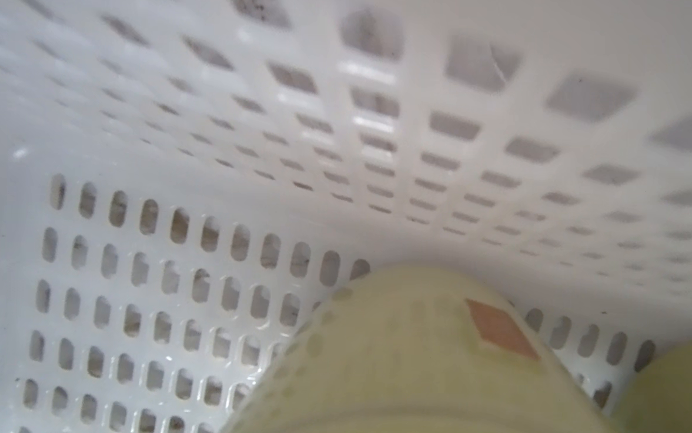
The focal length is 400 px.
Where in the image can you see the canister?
(405, 424)

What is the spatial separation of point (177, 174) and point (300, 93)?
3.28 inches

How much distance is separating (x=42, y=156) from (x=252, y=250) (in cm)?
6.6

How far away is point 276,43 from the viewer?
0.05 meters

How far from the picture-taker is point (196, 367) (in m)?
0.14

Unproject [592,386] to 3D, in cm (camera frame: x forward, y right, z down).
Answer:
(11.3, 8.0, 5.1)

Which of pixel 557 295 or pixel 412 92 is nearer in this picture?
pixel 412 92

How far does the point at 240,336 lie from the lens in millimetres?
132

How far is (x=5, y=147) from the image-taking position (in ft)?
0.45

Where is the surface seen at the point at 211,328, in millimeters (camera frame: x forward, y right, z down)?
(134, -42, 34)

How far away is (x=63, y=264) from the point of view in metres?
0.14

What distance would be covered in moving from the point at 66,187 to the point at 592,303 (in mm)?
166

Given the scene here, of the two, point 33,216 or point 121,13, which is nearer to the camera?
point 121,13

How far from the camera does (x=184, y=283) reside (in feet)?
0.44

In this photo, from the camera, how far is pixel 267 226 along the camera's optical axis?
0.423 feet

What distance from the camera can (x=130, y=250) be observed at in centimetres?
13.6

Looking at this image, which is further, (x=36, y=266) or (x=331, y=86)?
(x=36, y=266)

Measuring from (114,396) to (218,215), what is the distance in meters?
0.07
